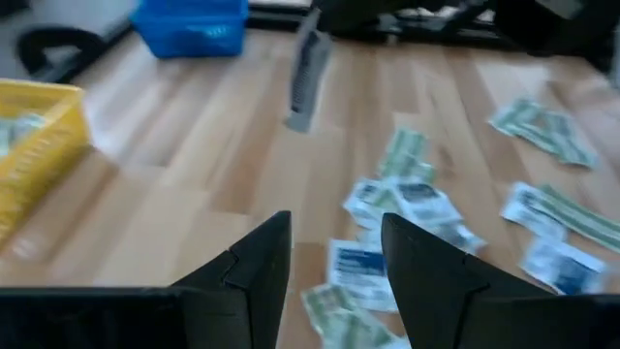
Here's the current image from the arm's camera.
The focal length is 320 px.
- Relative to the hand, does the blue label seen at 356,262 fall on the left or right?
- Right
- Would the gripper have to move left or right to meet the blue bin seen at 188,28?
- Left
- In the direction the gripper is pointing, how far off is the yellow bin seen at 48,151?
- Roughly 0.162m
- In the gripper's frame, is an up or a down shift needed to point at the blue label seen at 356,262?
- Down
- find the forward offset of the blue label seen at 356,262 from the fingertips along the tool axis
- Roughly 0.106m
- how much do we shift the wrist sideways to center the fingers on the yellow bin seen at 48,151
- Left: 0.238m
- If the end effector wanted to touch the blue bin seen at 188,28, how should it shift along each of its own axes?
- Left: 0.180m, then up: 0.100m, then forward: 0.371m
